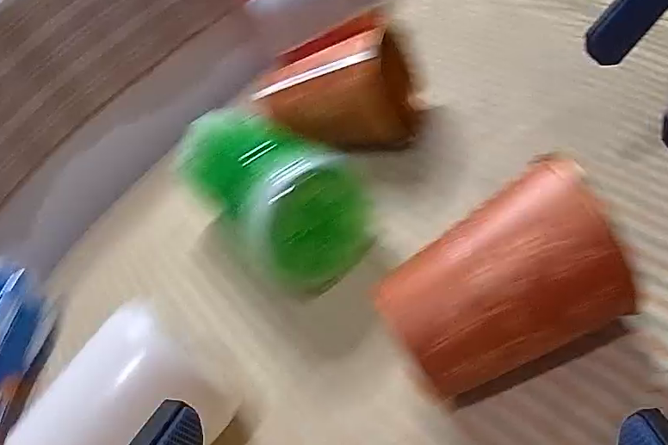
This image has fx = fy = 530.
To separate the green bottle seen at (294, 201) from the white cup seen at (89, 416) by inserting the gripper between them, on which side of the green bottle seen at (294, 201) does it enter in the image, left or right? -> left
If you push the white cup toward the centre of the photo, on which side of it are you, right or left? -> left
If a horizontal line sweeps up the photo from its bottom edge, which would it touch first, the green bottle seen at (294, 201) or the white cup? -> the white cup
